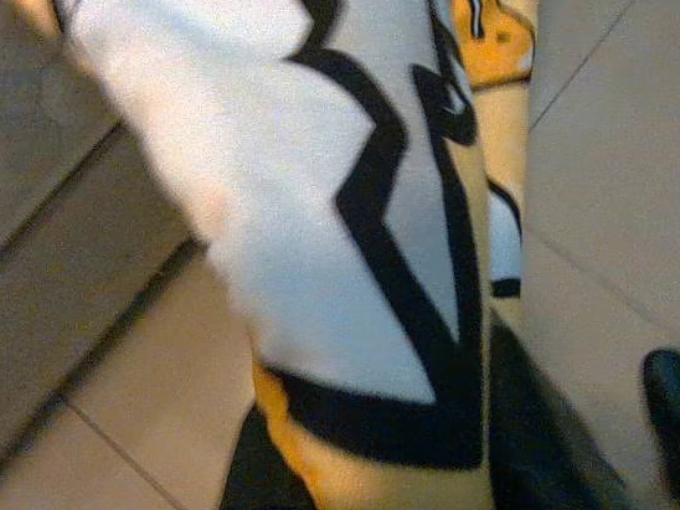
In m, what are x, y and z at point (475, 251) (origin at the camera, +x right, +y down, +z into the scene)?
(0.018, 0.000, 0.068)

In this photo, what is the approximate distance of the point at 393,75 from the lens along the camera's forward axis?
0.070 metres

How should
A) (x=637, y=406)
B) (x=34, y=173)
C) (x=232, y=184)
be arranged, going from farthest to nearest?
(x=637, y=406) > (x=34, y=173) > (x=232, y=184)

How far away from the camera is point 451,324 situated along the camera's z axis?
6.1 centimetres

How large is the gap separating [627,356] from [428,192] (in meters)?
0.659

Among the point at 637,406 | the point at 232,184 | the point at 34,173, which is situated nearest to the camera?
the point at 232,184

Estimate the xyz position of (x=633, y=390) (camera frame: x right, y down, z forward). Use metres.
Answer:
(0.358, 0.165, 0.604)

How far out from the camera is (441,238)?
64 mm

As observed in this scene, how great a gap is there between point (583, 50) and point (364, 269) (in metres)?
0.768

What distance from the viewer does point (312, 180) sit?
61 millimetres

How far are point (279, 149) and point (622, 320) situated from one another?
66.9cm

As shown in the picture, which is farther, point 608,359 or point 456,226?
point 608,359

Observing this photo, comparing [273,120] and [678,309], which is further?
[678,309]

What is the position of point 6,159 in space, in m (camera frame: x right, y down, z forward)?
(-0.226, -0.065, 0.349)

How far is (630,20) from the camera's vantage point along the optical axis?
0.693m

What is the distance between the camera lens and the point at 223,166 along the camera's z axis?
6.2 centimetres

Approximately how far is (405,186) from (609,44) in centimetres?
77.8

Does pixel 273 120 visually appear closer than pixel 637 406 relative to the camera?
Yes

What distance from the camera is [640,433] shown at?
59.4 cm

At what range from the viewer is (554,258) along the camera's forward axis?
636mm

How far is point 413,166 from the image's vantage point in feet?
0.212

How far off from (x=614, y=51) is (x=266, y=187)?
0.785 meters
